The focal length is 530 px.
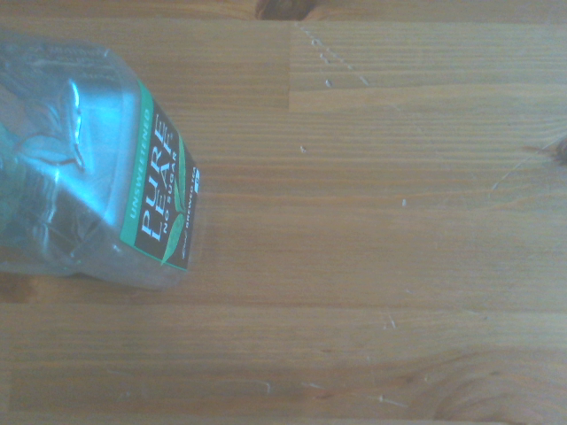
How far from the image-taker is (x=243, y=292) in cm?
24.3

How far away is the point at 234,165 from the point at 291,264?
54 millimetres

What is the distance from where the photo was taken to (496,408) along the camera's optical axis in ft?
0.768

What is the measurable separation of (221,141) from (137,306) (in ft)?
0.281

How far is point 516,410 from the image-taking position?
0.234 m

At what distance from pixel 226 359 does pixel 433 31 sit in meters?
0.183

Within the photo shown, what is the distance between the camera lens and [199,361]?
0.238m

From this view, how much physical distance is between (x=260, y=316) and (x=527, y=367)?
0.119 meters

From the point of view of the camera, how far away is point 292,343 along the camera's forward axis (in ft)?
0.784

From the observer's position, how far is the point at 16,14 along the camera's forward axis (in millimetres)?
265

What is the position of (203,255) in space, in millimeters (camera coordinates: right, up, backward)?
(-36, -17, -245)

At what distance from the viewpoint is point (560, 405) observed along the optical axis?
234 millimetres

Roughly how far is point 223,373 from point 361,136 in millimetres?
126

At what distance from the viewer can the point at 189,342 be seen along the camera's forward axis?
239 mm

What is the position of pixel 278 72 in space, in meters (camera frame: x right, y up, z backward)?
(-0.001, 0.071, -0.259)

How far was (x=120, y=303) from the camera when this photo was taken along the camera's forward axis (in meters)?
0.242

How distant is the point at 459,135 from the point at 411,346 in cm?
10.1

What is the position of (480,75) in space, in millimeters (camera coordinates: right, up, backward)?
(95, 69, -258)
